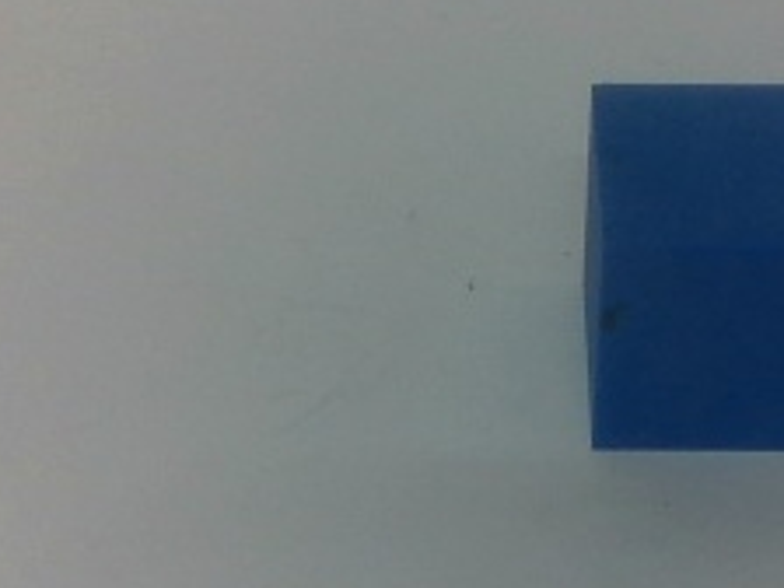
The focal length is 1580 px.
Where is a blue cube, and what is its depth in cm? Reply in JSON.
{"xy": [736, 264], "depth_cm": 25.7}
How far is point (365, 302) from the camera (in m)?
0.323
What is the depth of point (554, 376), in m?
0.307
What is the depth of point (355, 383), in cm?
30.5
